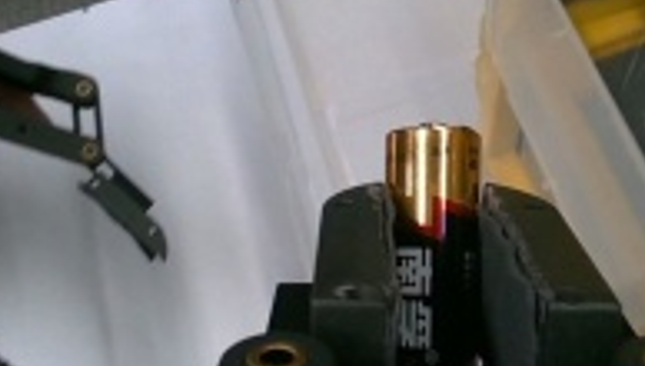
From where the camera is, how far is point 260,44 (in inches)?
7.53

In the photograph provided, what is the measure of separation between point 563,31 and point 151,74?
0.973ft

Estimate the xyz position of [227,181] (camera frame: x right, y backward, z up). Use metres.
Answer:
(-0.051, -0.394, 0.001)

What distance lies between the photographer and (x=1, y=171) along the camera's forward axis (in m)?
0.414

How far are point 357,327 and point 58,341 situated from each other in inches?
13.02

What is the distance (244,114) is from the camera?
41.0 centimetres

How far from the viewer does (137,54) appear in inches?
17.20

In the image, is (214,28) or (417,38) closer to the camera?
(417,38)

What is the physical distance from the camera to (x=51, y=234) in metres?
0.393

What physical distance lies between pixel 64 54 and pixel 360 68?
0.246 metres

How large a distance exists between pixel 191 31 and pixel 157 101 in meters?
0.051

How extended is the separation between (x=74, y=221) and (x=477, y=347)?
336 mm

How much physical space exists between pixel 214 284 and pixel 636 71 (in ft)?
0.729

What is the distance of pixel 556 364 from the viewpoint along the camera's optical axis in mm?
72

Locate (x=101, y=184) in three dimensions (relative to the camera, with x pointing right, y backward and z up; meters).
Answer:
(-0.078, -0.262, -0.001)

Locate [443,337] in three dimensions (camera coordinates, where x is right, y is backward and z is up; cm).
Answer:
(1.6, -9.4, -2.0)

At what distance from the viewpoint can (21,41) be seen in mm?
446

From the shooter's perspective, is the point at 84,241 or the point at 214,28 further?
the point at 214,28

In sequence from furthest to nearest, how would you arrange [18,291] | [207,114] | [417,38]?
1. [207,114]
2. [18,291]
3. [417,38]

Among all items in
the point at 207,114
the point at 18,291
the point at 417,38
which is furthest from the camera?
the point at 207,114

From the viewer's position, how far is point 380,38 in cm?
24.9

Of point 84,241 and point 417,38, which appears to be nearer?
point 417,38

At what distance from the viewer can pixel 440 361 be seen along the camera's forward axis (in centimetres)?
9.3
